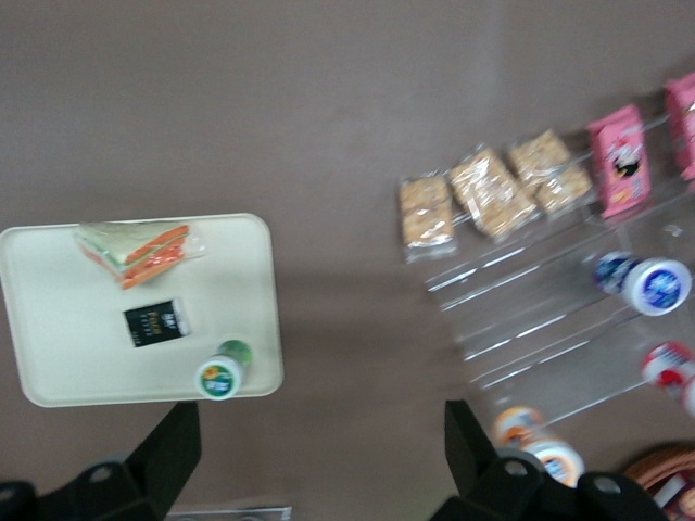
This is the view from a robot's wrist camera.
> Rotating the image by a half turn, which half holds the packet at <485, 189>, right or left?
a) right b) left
b) left
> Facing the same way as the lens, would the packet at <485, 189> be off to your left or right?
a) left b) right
b) right
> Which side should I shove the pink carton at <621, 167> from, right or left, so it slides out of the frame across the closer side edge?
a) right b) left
b) left
